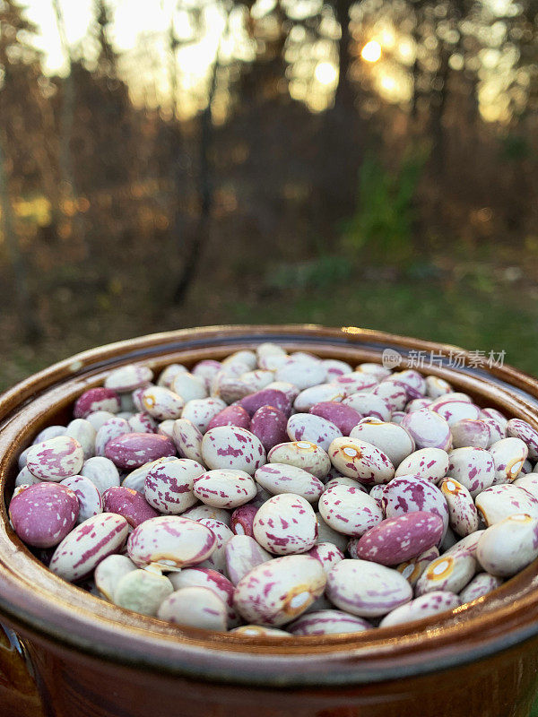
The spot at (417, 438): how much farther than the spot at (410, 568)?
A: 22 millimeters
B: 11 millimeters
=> A
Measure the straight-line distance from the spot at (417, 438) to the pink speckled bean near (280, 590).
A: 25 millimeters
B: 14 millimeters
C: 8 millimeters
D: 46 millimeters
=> D
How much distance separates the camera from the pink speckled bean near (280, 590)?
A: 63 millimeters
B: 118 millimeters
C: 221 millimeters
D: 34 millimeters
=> B
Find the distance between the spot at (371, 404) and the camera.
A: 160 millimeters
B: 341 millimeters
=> A
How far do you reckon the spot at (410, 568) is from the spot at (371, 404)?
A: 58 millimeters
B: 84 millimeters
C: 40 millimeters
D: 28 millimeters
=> C
